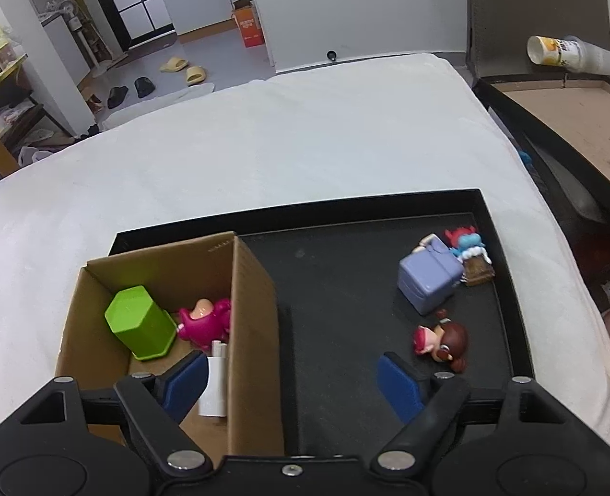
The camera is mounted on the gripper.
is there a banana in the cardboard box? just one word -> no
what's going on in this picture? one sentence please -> a gripper with blue-padded fingers is over a cardboard box and a black tray, both holding small colorful toys, on a white-covered surface.
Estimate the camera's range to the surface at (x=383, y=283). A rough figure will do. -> 0.32 metres
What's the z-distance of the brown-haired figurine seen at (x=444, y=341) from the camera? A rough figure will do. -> 0.25 metres
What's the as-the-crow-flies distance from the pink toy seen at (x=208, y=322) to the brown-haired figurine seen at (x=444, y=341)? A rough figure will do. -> 0.19 metres
